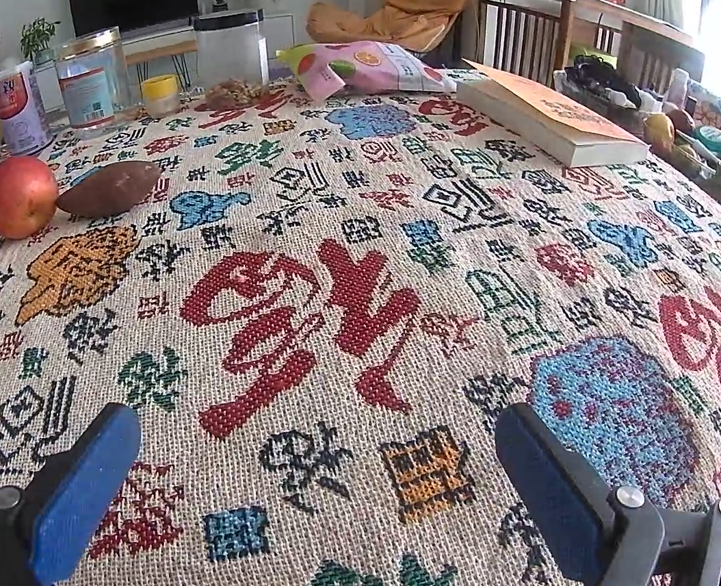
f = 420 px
farther from lens, the apple at <19, 205> or the book at <555, 121> - The book
camera-nearest of point <334, 34> and the snack bag at <364, 67> - The snack bag at <364, 67>
foreground pick, point <364, 375> vs point <466, 279> - Point <364, 375>
line length the apple at <19, 205> to the snack bag at <364, 67> - 38.8 centimeters
camera proximity point <252, 152> vs point <68, 500> - Point <68, 500>
Euclidean distance point <68, 500> to the book at <555, 121> - 44.3 centimeters
point <399, 129> depth (from camera) - 39.4 centimeters
